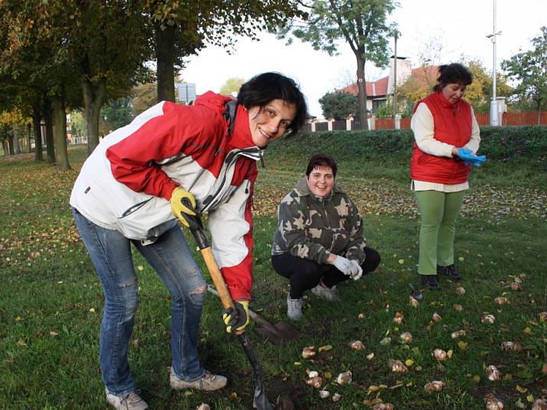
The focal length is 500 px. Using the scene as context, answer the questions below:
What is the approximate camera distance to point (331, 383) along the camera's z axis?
3.30 meters

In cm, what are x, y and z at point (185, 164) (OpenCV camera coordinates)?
(-46, -21, 259)

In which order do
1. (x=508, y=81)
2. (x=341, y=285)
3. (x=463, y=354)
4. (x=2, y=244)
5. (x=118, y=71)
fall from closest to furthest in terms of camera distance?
(x=463, y=354)
(x=341, y=285)
(x=2, y=244)
(x=118, y=71)
(x=508, y=81)

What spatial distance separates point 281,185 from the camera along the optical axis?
15.0m

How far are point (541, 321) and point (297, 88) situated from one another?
9.21ft

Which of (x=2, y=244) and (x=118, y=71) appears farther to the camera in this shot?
(x=118, y=71)

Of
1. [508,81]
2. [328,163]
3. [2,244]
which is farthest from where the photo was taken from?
[508,81]

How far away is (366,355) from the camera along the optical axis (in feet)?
12.0

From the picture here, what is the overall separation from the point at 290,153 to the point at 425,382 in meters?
20.2

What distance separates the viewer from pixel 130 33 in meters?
14.7

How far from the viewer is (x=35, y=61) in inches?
703

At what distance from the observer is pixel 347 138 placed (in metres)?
20.9

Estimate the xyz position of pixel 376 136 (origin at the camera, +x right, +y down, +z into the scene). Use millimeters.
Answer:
(3987, -2648, 19156)

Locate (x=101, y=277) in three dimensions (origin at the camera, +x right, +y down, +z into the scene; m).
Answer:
(-0.97, 0.41, 2.80)

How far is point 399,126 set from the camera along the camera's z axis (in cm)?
3152

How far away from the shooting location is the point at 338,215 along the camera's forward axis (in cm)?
447

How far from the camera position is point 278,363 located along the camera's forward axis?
3.61 m

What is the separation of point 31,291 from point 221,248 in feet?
11.4

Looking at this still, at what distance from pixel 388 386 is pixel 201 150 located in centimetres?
200

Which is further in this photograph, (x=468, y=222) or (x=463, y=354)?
(x=468, y=222)

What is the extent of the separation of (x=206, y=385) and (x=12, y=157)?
44.9 metres

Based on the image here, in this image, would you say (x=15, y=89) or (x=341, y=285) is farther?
(x=15, y=89)

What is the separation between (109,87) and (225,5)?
37.5 feet
